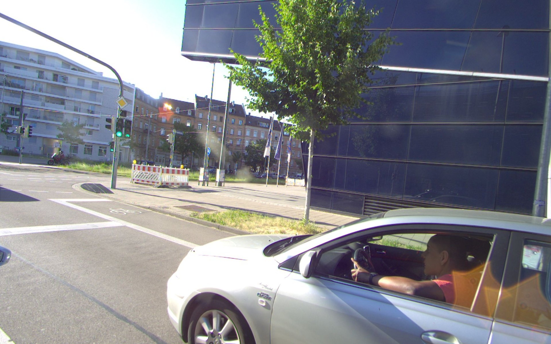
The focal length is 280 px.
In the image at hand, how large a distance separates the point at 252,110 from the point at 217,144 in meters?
70.1

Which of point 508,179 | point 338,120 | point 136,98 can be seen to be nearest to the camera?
point 338,120

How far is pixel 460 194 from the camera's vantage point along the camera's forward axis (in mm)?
9488

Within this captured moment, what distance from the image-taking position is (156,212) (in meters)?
8.86

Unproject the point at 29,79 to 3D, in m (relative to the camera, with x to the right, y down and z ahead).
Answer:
(-51.76, -20.24, 59.21)

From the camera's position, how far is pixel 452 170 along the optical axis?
31.6ft

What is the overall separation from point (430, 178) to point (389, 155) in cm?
163

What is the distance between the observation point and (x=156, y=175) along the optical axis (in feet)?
57.4

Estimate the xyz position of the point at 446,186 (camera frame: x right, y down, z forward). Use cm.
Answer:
(582, 22, 971)

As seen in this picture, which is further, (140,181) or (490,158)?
(140,181)

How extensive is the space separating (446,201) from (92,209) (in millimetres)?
11119

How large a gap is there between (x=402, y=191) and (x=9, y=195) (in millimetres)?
12728

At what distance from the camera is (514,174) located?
28.8 feet

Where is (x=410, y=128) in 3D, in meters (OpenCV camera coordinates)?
(4.90, -1.81, 10.35)

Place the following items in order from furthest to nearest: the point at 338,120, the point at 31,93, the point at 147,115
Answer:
the point at 147,115 > the point at 31,93 > the point at 338,120

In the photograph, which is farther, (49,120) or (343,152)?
(49,120)

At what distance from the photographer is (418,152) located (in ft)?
33.4

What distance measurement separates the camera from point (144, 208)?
9131 millimetres

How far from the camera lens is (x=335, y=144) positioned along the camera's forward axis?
1184cm

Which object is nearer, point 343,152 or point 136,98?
point 343,152

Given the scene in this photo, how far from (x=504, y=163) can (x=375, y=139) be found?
405 cm

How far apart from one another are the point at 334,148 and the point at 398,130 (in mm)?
2502

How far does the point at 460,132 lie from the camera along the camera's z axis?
31.4 feet
